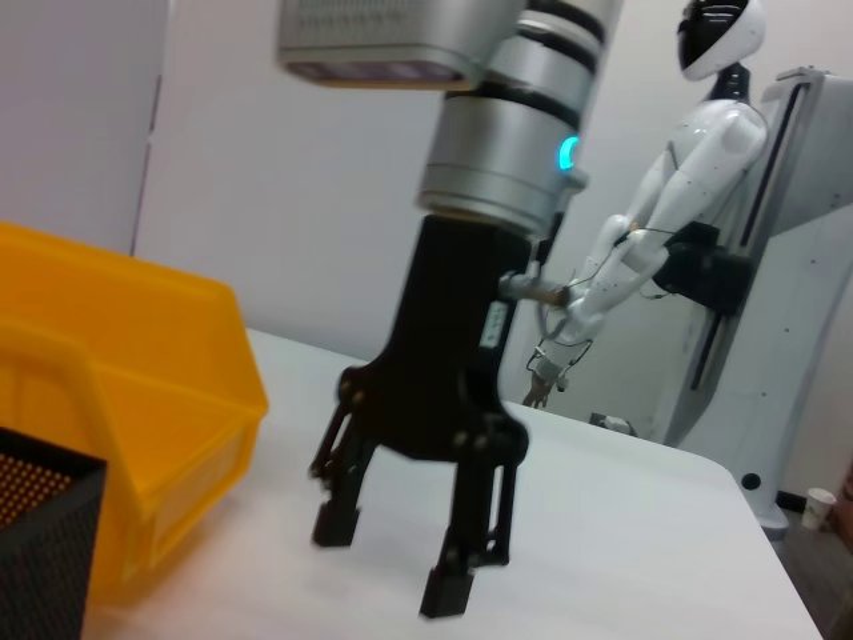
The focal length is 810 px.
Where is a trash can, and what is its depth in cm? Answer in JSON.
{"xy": [121, 402], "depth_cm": 44.8}
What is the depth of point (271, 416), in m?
0.594
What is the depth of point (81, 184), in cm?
70.5
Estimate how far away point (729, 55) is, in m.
1.896
